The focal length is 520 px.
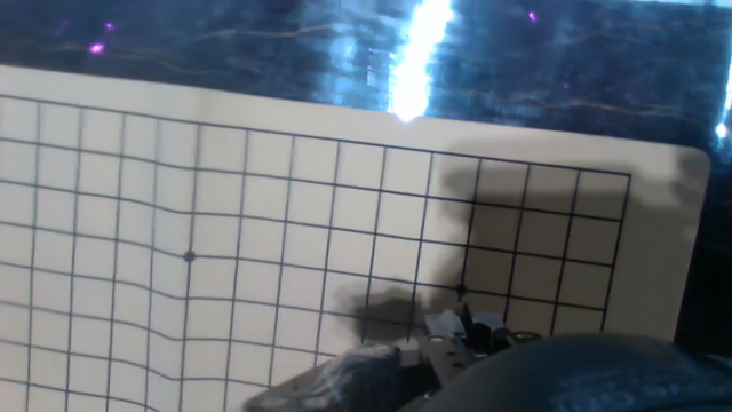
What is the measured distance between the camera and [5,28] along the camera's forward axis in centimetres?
27.1

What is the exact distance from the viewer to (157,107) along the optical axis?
268mm

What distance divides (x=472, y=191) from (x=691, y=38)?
4.80 inches

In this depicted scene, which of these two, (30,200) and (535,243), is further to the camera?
(30,200)

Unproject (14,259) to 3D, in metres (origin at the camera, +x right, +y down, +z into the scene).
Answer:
(-0.198, 0.027, 0.286)

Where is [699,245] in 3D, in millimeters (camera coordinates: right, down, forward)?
(158, 17, 252)

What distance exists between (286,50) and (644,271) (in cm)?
20.8

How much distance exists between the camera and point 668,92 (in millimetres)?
245

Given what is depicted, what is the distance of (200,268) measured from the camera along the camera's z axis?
276 millimetres

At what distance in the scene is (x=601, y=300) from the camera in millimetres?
259

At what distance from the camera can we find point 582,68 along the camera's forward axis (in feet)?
0.810

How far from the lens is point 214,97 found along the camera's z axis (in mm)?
264

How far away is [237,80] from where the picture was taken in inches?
10.35

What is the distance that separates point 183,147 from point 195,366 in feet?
0.390

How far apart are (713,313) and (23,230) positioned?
14.21 inches

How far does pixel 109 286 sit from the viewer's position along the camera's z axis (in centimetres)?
28.2

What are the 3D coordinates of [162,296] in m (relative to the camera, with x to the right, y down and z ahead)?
(-0.113, 0.047, 0.280)

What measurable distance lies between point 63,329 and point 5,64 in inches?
5.73

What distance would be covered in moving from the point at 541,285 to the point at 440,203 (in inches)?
2.57
